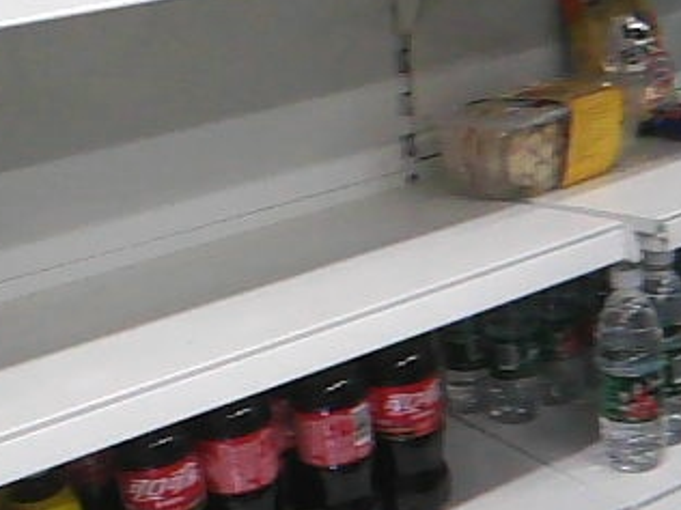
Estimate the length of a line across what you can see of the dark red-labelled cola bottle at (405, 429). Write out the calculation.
True span ~ 6.8 cm
Edge pixels: (376, 432), (442, 427)
Span in pixels = sqrt((442 - 376)**2 + (432 - 427)**2) = 66 px
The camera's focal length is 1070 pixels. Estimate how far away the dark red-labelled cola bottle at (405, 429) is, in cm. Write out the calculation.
Distance = focal length * true span / span in pixels = 1070 * 6.8 / 66 = 110.2 cm
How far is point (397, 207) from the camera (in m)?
1.153
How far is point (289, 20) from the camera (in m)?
1.139
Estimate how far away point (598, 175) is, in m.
1.130
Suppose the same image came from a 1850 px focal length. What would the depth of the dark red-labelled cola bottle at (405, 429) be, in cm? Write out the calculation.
Distance = focal length * true span / span in pixels = 1850 * 6.8 / 66 = 190.6 cm
